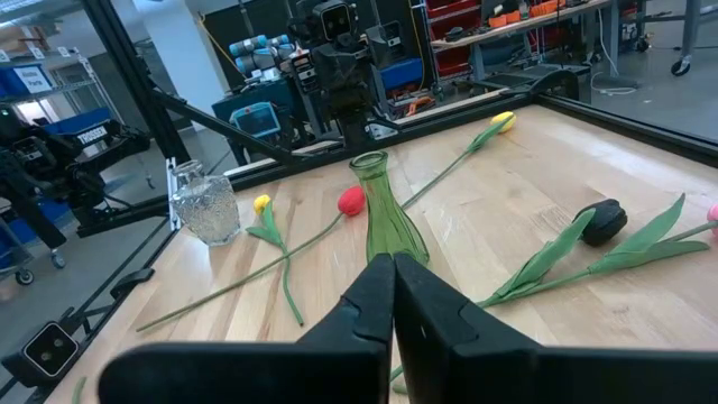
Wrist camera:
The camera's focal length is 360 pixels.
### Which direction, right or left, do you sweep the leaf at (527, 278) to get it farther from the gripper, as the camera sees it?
Right.

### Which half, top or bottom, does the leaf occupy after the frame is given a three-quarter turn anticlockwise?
Bottom.

